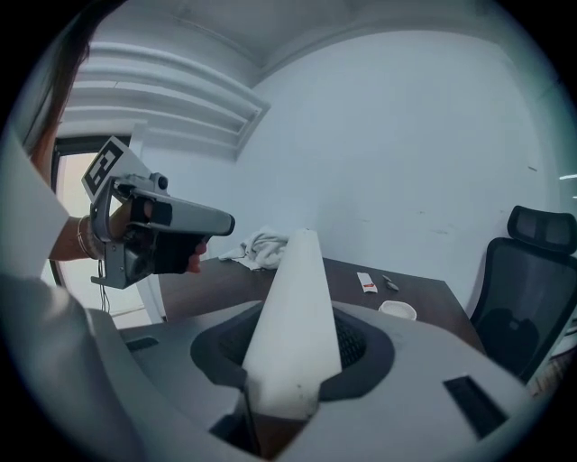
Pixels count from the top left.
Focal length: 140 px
- pixel (384,197) vs pixel (407,281) farther: Pixel (384,197).
- pixel (231,143) depth from viewpoint: 1.35 meters.
- depth at pixel (271,176): 1.06 meters.
- true distance pixel (268,218) to pixel (271,176): 0.35 meters.
- real distance pixel (384,197) to pixel (215,155): 1.57 meters.
- pixel (231,143)–pixel (251,132) distance: 0.34 meters.
- estimated depth of pixel (268,218): 1.13 meters.
